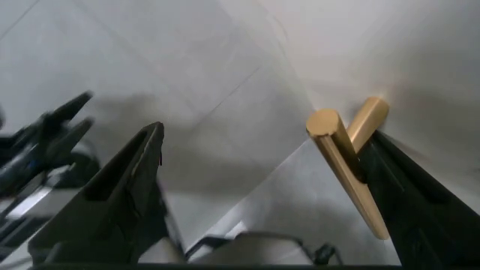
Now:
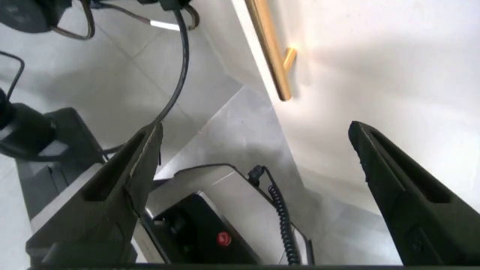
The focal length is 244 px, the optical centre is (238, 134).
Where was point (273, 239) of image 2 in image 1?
out of view
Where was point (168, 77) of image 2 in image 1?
[240, 129]
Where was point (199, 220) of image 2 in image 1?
out of view
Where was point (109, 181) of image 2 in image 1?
on the gripper
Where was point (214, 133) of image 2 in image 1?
[281, 181]
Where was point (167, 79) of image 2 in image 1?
[240, 131]
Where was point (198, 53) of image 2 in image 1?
[272, 106]
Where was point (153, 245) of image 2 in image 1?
out of view
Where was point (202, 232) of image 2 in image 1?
out of view
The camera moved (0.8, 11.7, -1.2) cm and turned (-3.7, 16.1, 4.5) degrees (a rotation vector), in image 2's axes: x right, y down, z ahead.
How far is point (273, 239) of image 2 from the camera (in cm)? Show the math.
Match in image 1: out of view, so can't triangulate
Estimated depth ≈ 57.3 cm
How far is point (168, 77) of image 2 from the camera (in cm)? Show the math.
Match in image 1: (240, 129)
Lens distortion: small
With the camera's turn undone = (240, 129) rotated by (3.7, -16.1, -4.5) degrees = (169, 115)
Parallax in y = 115 − 77 = 38 px
Pixels from centre = 115 − 134 = -19 px
Depth = (focal length × move down − pixels from centre × move ahead) / parallax = (244 × 11.7 − (-19) × (-1.2)) / 38 = (2854.8 − 22.8) / 38 = 2832 / 38 = 74.5 cm
